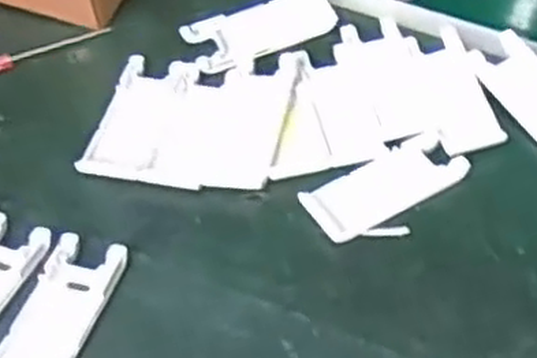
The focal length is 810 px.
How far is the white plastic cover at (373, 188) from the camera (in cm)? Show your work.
Edge pixels: (320, 228), (465, 157)
Physical size: about 10.2 cm
Size in the image = sqrt((465 - 320)^2 + (228 - 157)^2) = 161 px
Distance from the camera = focal length * physical size / size in the image = 810 * 10.2 / 161 = 51.3 cm
